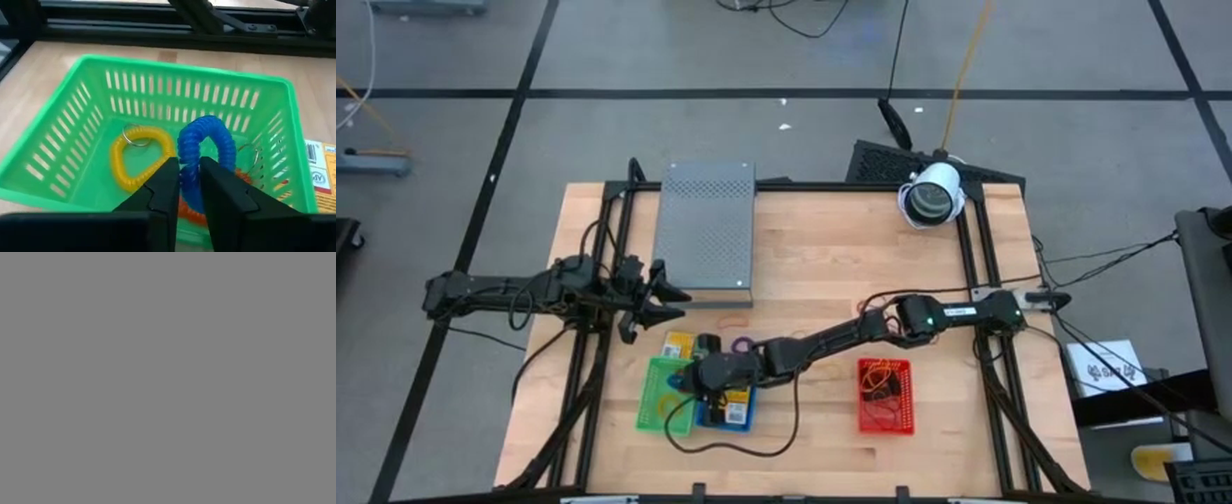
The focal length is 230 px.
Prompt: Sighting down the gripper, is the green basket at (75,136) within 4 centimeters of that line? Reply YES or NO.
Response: NO.

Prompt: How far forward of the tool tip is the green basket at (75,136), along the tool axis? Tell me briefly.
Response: 5.3 centimeters in the pointing direction.

